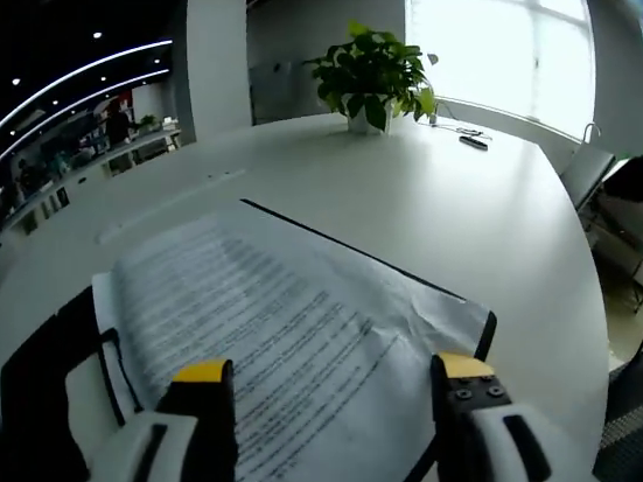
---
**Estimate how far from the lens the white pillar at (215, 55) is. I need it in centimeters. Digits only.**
189.0

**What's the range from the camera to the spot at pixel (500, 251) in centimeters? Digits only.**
20.1

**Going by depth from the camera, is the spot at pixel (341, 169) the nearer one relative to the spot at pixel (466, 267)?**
Nope

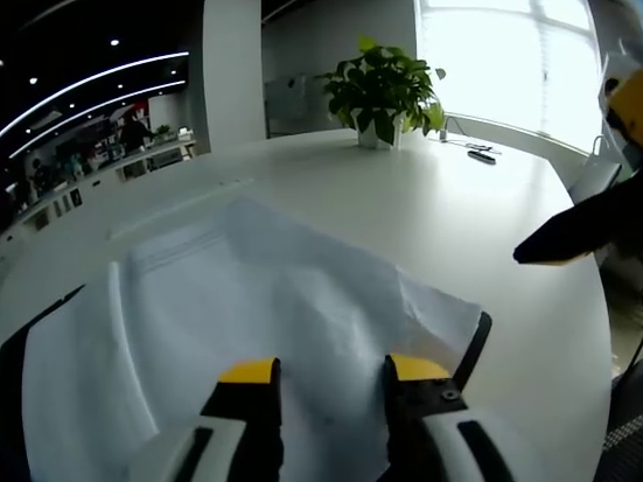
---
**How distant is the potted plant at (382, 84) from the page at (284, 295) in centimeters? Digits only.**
62.7

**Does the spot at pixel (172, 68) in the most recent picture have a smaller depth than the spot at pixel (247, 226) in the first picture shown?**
Nope

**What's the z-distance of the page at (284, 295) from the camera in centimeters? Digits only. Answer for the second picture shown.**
16.3

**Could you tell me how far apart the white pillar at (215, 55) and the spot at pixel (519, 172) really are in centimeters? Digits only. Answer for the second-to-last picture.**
284.8

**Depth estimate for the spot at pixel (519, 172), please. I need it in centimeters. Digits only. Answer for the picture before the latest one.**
43.3

